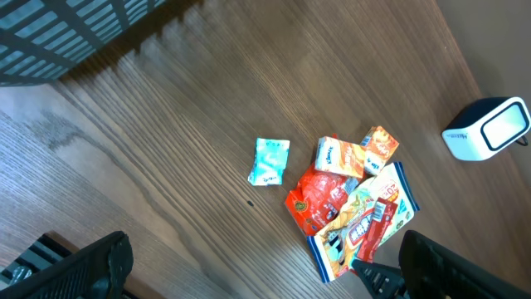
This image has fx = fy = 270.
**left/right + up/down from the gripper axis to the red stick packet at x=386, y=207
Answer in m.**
0.213 metres to the right, 0.227 metres down

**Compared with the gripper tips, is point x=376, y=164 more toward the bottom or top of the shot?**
Top

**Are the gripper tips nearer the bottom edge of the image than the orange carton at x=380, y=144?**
Yes

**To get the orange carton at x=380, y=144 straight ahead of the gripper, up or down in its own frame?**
Down

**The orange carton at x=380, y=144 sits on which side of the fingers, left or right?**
Right

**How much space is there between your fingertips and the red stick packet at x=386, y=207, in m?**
0.441 metres

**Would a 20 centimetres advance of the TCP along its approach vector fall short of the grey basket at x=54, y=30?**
No

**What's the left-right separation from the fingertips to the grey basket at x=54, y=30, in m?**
0.161 metres to the left

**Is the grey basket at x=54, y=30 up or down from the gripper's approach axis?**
Up

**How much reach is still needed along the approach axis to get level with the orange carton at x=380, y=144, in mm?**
356 millimetres

